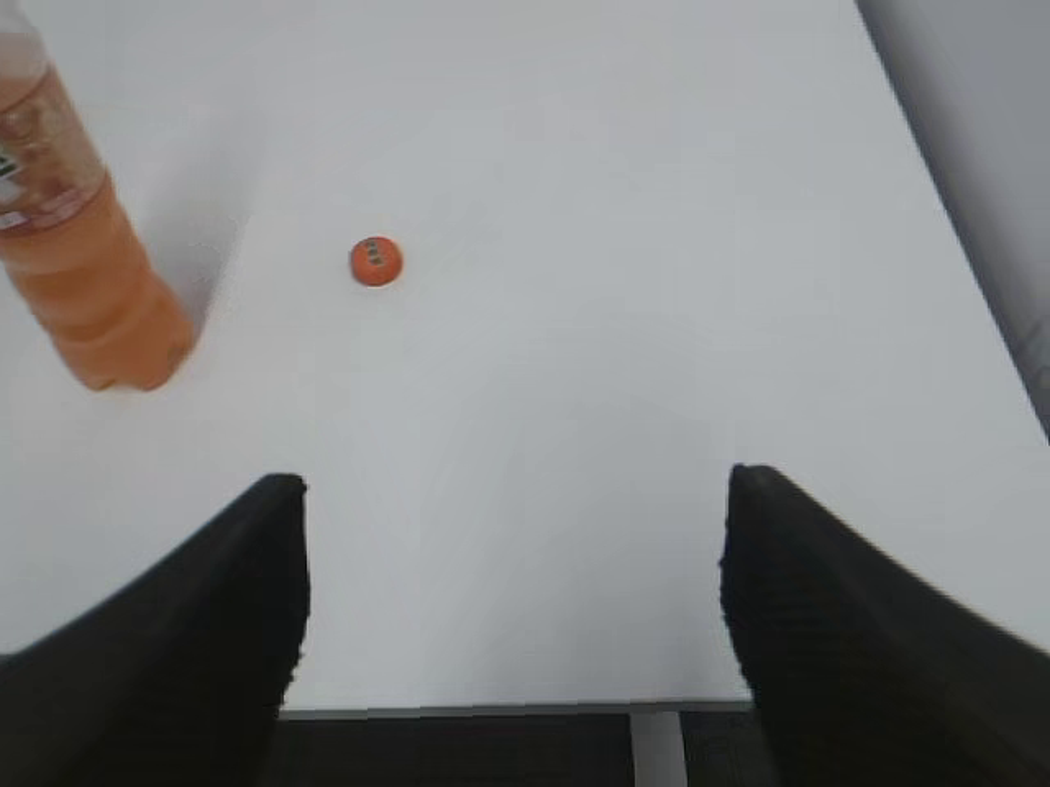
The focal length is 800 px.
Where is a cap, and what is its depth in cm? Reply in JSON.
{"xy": [378, 259], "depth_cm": 46.3}
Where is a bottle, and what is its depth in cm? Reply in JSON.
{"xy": [81, 264], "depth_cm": 36.2}
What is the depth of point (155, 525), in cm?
38.3
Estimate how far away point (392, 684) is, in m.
0.340
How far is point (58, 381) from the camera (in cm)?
43.2
